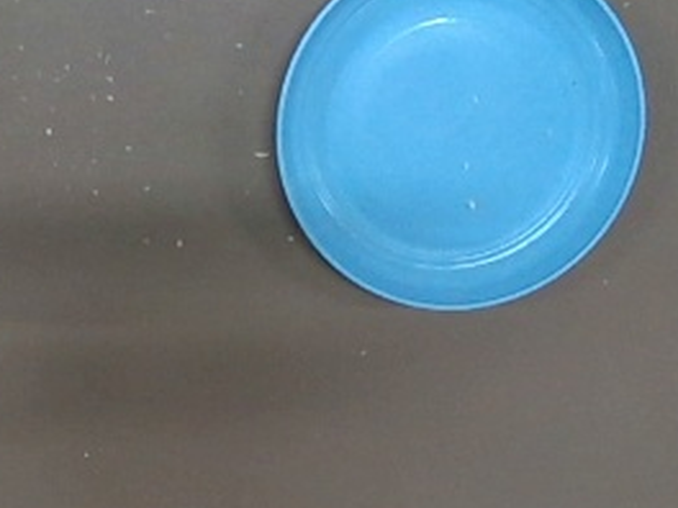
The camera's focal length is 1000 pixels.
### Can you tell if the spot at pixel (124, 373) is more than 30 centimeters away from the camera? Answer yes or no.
yes

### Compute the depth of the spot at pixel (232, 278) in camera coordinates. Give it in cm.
56.6 centimeters

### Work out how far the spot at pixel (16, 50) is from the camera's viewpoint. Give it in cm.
51.6 centimeters

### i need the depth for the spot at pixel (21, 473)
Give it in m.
0.578 meters

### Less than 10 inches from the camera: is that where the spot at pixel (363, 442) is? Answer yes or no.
no

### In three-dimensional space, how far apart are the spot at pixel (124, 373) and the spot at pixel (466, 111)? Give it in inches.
9.6 inches

